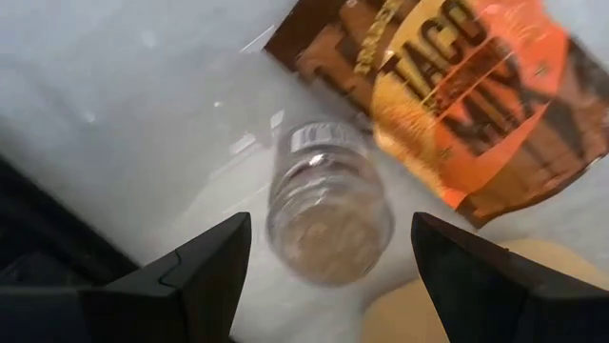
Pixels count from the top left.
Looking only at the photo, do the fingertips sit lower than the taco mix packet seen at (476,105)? Yes.
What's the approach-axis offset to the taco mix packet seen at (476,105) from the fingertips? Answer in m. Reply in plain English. The along-axis distance from the fingertips to the taco mix packet seen at (476,105) works out to 0.02 m.
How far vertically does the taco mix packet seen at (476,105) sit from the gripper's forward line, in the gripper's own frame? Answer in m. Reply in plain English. The tool-frame vertical offset from the gripper line to the taco mix packet seen at (476,105) comes out to 0.04 m up.
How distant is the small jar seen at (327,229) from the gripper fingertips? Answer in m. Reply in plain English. Distance from the claw tips to the small jar seen at (327,229) is estimated at 0.02 m.
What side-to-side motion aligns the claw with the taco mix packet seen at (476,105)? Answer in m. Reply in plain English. In the left-right direction, the taco mix packet seen at (476,105) is displaced from the claw by 0.05 m right.
